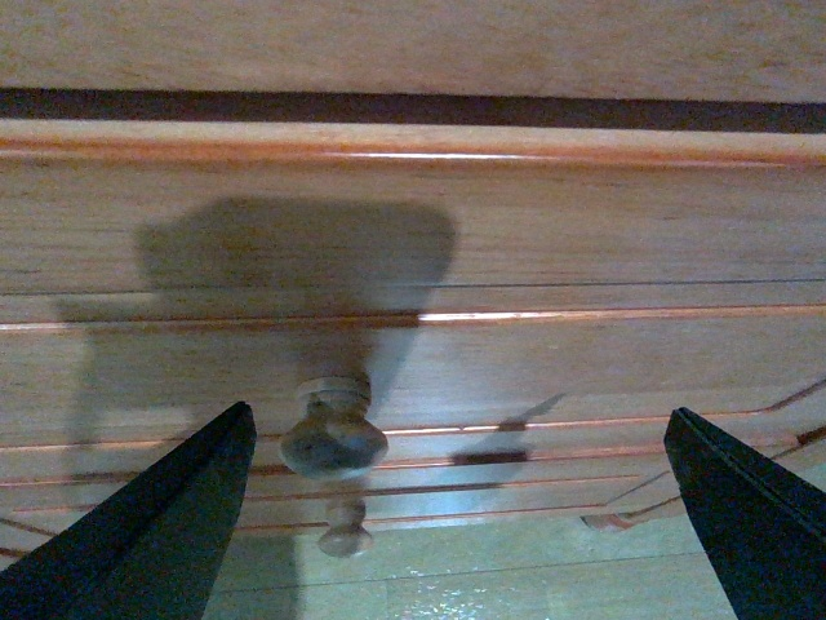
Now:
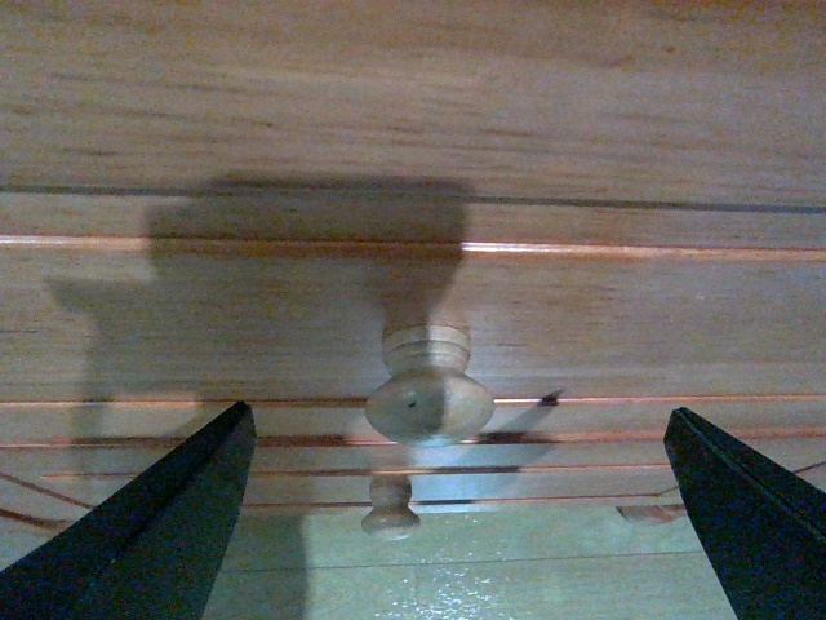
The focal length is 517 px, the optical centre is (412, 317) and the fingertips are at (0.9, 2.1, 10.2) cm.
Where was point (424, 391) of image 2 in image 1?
[318, 435]
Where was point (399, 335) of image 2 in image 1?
[307, 385]
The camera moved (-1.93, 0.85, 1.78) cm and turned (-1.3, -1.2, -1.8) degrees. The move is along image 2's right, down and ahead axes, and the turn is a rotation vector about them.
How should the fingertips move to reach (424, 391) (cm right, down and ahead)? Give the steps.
Match in image 1: (318, 435)
Lens distortion: small
Corrected for the turn = (318, 435) rotated by (1.3, 1.2, 1.8) degrees = (326, 420)
Parallax in x = 326 - 424 = -98 px
Pixels from centre = 326 - 412 = -86 px
Depth = (focal length * move right - pixels from centre * move ahead) / parallax = (517 * (-1.93) - (-86) * 1.78) / (-98) = (-997.81 - (-153.08)) / (-98) = -844.73 / (-98) = 8.6 cm
Right of the camera = (x - centre x) * depth / focal length = (424 - 412) * 8.6 / 517 = 0.2 cm
Down from the camera = (y - centre y) * depth / focal length = (391 - 317) * 8.6 / 517 = 1.2 cm
Offset = (right, down, depth) - fingertips = (0.2, 1.2, 8.6) - (0.9, 2.1, 10.2) = (-0.7, -0.9, -1.6) cm
Would the fingertips close on that exact spot? maybe
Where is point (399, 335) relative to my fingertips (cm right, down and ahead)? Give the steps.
Match in image 1: (307, 385)
Lens distortion: small
Corrected for the turn = (307, 385) rotated by (1.3, 1.2, 1.8) degrees = (317, 370)
Parallax in x = 317 - 399 = -82 px
Pixels from centre = 317 - 412 = -95 px
Depth = (focal length * move right - pixels from centre * move ahead) / parallax = (517 * (-1.93) - (-95) * 1.78) / (-82) = (-997.81 - (-169.1)) / (-82) = -828.71 / (-82) = 10.1 cm
Right of the camera = (x - centre x) * depth / focal length = (399 - 412) * 10.1 / 517 = -0.3 cm
Down from the camera = (y - centre y) * depth / focal length = (335 - 317) * 10.1 / 517 = 0.4 cm
Offset = (right, down, depth) - fingertips = (-0.3, 0.4, 10.1) - (0.9, 2.1, 10.2) = (-1.2, -1.7, -0.1) cm
Would the fingertips close on that exact spot? maybe
